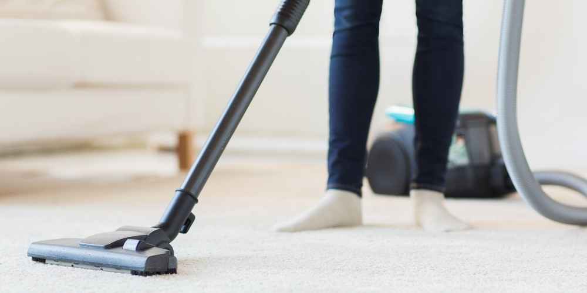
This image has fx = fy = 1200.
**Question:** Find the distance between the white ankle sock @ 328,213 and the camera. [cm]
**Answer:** About 261.8 cm.

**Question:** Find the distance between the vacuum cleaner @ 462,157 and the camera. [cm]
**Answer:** About 331.0 cm.

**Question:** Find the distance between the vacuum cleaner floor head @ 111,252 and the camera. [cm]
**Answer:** About 211.3 cm.

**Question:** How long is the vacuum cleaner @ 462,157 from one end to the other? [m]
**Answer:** About 0.373 m.

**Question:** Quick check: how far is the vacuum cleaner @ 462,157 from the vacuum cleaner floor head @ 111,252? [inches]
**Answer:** About 56.8 in.

